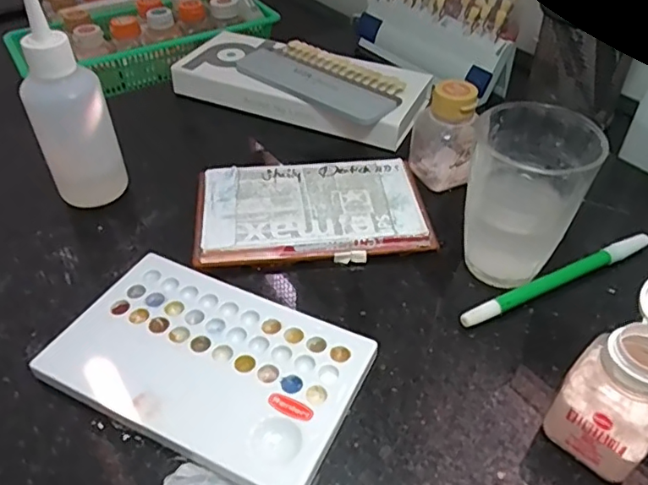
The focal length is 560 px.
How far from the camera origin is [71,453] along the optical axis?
26.1 centimetres

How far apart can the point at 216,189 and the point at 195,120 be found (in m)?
0.13

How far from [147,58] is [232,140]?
0.22 m

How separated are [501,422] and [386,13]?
1.398 feet

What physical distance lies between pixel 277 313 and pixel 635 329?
172mm

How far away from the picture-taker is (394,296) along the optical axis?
33.2 centimetres

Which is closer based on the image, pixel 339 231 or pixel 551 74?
pixel 339 231

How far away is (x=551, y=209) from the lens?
11.81 inches

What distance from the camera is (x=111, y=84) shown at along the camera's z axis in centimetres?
61.7

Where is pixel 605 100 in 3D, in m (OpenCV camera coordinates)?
(0.248, -0.125, 0.490)

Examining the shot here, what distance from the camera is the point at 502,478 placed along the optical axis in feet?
0.83

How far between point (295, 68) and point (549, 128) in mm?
235

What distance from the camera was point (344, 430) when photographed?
0.882 feet

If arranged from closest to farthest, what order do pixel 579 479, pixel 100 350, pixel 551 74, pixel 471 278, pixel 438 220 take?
pixel 579 479 < pixel 100 350 < pixel 471 278 < pixel 438 220 < pixel 551 74

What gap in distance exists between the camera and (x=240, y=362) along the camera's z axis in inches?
11.24

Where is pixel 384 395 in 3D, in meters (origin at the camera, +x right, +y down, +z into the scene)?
(0.031, 0.078, 0.285)

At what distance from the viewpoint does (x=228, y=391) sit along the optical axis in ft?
0.89

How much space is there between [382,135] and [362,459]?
0.26 m

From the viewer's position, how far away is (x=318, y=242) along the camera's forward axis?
34.8cm

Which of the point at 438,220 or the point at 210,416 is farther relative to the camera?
the point at 438,220

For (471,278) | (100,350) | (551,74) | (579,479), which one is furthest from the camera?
(551,74)

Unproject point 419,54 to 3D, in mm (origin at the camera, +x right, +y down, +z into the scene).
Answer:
(91, -180, 534)

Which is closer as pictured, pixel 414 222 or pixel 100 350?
pixel 100 350
